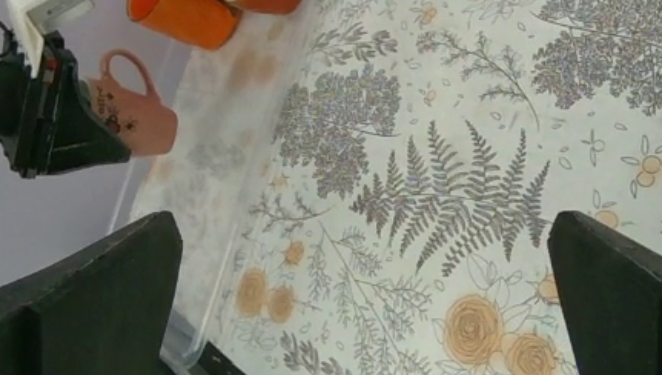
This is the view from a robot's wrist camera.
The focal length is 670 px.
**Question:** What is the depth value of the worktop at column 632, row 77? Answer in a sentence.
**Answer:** The scene depth at the worktop at column 632, row 77 is 13.5 in.

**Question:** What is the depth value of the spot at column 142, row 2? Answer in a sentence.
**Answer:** The scene depth at the spot at column 142, row 2 is 26.6 in.

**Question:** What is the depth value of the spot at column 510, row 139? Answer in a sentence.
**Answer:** The scene depth at the spot at column 510, row 139 is 15.4 in.

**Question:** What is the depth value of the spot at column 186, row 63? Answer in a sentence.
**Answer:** The scene depth at the spot at column 186, row 63 is 29.2 in.

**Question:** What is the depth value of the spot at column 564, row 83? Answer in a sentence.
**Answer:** The scene depth at the spot at column 564, row 83 is 14.7 in.

